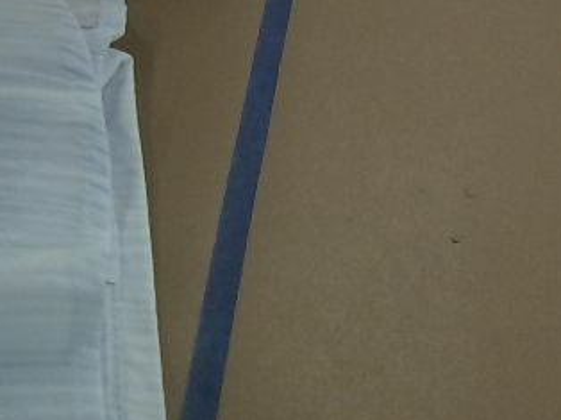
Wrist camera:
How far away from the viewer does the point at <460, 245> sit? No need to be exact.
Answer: ~0.28 m
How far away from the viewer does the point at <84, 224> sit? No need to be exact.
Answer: ~0.25 m
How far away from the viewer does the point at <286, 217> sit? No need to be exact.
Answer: ~0.27 m
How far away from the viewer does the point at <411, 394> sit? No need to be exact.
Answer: ~0.25 m
